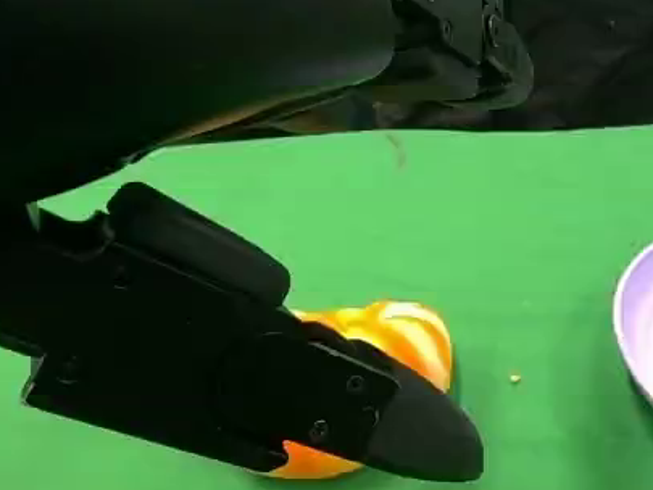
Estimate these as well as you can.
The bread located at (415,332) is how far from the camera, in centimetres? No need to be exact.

Depth: 28 centimetres.

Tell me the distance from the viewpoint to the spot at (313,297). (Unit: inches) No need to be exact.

I'd say 15 inches.

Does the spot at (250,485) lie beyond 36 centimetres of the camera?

No

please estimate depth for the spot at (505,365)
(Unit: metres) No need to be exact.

Around 0.30 metres.

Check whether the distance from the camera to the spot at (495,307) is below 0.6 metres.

Yes

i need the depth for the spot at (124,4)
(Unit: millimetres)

63 millimetres from the camera.

